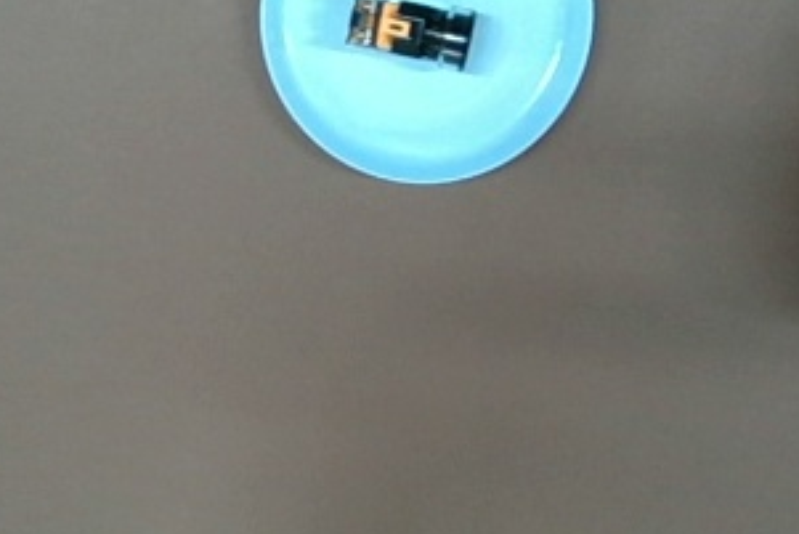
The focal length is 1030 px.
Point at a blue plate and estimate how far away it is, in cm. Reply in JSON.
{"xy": [532, 65], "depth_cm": 59.0}
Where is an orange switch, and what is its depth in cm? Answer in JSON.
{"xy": [410, 30], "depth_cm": 55.8}
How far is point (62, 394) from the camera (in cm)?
65.2
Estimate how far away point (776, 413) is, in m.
0.645
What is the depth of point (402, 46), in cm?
56.3
